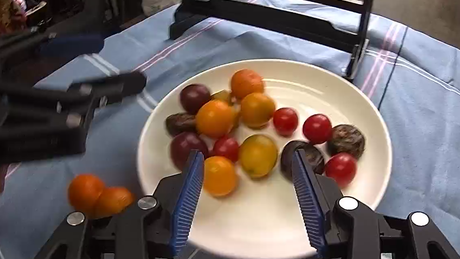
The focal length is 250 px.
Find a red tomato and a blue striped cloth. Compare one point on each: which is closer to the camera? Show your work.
Red tomato: at (318, 128), depth ≈ 24.3 cm
Blue striped cloth: at (446, 167), depth ≈ 21.8 cm
Comparison: 21.8 < 24.3
Closer to the camera: blue striped cloth
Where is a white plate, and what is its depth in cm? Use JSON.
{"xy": [257, 223], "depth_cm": 19.4}
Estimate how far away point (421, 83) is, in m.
0.334
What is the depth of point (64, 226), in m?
0.055
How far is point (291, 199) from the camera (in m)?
0.210
